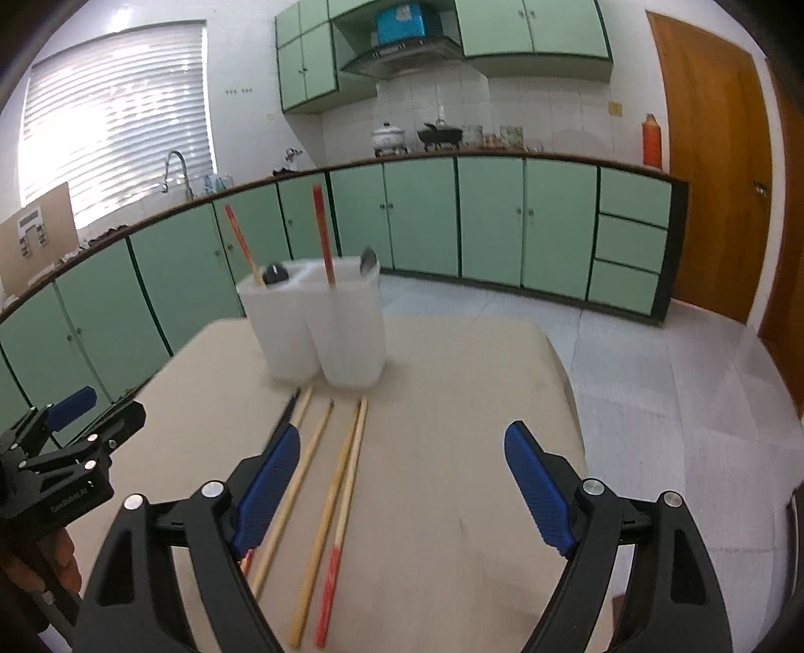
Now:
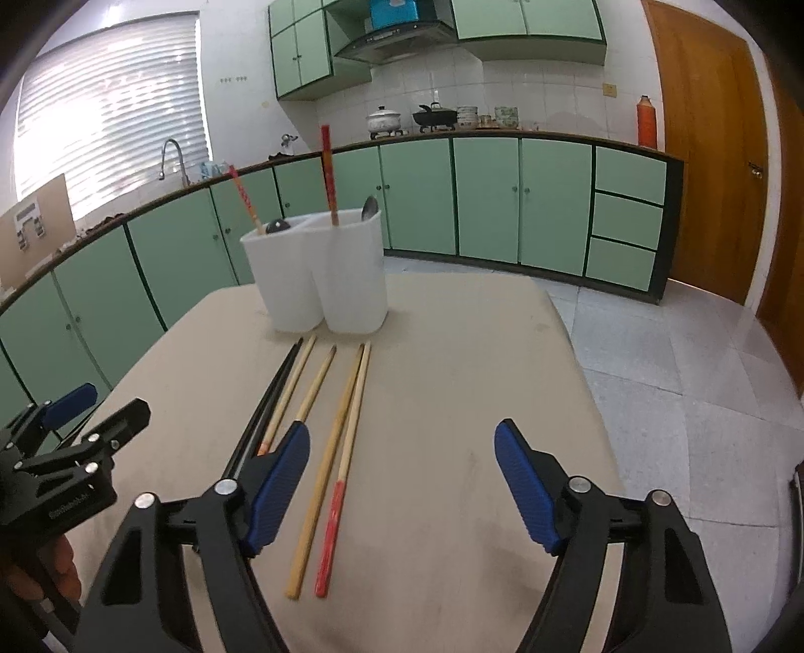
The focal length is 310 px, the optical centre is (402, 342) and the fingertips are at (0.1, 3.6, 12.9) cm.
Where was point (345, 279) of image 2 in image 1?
[342, 337]
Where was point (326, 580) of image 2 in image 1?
[324, 633]
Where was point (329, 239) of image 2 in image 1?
[326, 298]
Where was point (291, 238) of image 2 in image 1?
[287, 294]
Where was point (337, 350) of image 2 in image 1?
[335, 406]
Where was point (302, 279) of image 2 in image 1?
[299, 331]
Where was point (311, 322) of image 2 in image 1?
[309, 370]
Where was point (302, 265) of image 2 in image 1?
[299, 319]
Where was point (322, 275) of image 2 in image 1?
[319, 330]
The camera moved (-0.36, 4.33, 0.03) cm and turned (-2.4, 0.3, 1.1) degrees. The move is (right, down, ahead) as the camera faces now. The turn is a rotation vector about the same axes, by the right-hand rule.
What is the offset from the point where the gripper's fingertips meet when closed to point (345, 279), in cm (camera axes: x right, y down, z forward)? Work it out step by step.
Match in image 1: (342, 337)
Lens distortion: small
Corrected for the turn = (342, 337) rotated by (2.4, -0.3, -1.1) degrees = (340, 325)
Shift in y = 325 - 279 = 46 px
Pixels from centre = 325 - 342 = -17 px
Depth = (focal length · move down - pixels from centre · move ahead) / shift = (310 · 4.33 - (-17) · 0.03) / 46 = (1342.3 - (-0.51)) / 46 = 1342.81 / 46 = 29.2 cm
Right of the camera ≈ -5.5 cm
Down from the camera ≈ -6.1 cm
From the fingertips = (right, down, depth) - fingertips = (-5.5, -6.1, 29.2) - (0.1, 3.6, 12.9) = (-5.6, -9.7, 16.3) cm
Between the fingers? no
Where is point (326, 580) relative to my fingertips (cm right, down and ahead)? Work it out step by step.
Match in image 1: (324, 633)
Lens distortion: too large to triangulate
Depth ≈ 12.6 cm
Right of the camera ≈ -4.1 cm
Down from the camera ≈ 12.8 cm
From the fingertips = (right, down, depth) - fingertips = (-4.1, 12.8, 12.6) - (0.1, 3.6, 12.9) = (-4.2, 9.2, -0.3) cm
Between the fingers? no
